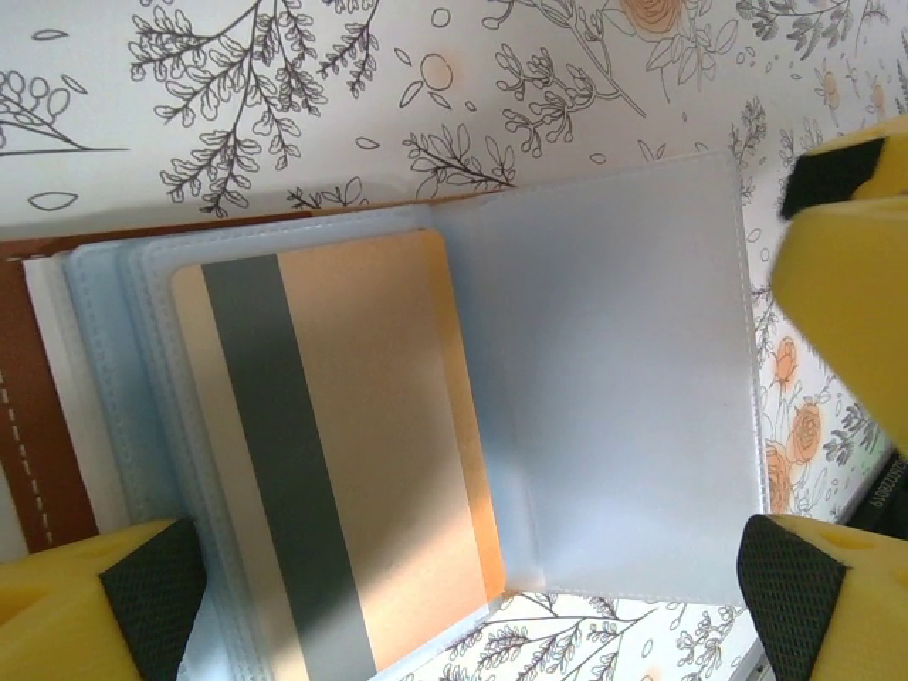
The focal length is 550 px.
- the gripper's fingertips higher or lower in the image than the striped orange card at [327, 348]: lower
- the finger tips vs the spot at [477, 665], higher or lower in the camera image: higher
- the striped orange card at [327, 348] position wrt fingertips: 1 inch left, 1 inch up and 1 inch forward
